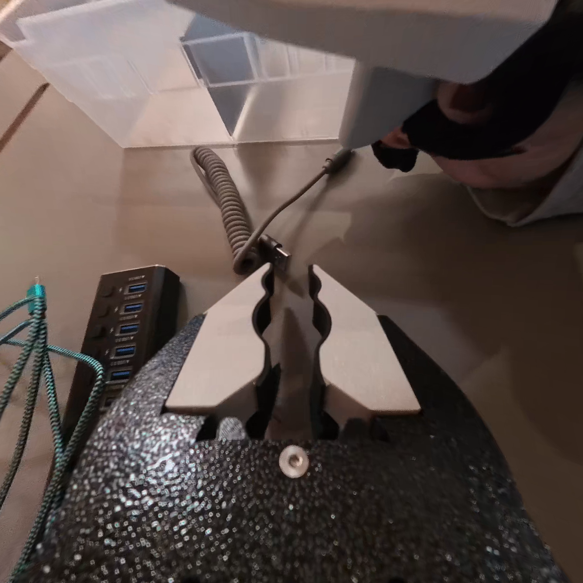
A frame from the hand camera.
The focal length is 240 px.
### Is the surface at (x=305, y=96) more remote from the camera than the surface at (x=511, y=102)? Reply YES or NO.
YES

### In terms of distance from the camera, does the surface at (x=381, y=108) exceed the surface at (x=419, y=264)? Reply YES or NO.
NO

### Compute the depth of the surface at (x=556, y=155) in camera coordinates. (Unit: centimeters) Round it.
About 10cm

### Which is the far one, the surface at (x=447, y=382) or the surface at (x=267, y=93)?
The surface at (x=267, y=93)

